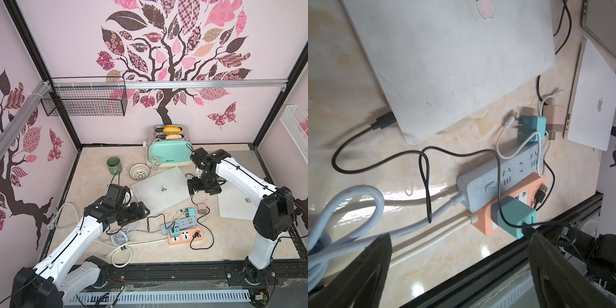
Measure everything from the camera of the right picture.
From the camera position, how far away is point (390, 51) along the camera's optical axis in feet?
0.50

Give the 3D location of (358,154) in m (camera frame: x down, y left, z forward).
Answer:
(0.000, 0.099, 0.161)

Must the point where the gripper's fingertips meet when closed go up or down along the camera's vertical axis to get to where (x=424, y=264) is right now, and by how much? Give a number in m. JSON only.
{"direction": "down", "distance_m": 0.088}

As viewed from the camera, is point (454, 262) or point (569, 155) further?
point (569, 155)

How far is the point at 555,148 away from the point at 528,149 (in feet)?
0.48

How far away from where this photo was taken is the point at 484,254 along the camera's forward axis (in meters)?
0.30

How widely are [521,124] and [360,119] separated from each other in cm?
23.8

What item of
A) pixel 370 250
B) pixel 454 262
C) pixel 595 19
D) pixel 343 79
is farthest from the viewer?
pixel 595 19

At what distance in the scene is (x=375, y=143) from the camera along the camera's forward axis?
0.17 m

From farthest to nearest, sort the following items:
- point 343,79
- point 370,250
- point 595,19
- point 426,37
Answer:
point 595,19 → point 426,37 → point 343,79 → point 370,250

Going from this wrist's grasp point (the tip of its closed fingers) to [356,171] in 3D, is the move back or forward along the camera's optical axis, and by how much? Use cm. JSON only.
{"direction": "forward", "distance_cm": 6.5}

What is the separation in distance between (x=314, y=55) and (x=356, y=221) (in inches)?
5.63

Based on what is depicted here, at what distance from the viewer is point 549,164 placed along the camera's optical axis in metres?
0.38

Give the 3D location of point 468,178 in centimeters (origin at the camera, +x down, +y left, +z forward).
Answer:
(3.0, -0.8, 22.6)

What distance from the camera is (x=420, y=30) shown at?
0.535 feet

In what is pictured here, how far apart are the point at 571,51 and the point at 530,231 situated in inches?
13.88

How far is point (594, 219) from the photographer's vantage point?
603 mm

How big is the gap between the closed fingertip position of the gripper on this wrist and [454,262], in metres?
0.19

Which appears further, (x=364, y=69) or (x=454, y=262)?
(x=454, y=262)

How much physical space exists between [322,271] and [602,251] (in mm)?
503

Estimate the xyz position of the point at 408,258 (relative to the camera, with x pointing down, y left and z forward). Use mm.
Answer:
(120, 66, 213)

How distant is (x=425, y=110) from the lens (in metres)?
0.18

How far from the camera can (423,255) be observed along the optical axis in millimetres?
225

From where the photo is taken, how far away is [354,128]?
15.5 cm

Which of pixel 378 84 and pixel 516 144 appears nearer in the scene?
pixel 378 84

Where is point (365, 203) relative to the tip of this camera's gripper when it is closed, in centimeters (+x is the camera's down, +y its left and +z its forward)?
(-0.1, 9.5, 7.6)

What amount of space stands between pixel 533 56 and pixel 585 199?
0.47m
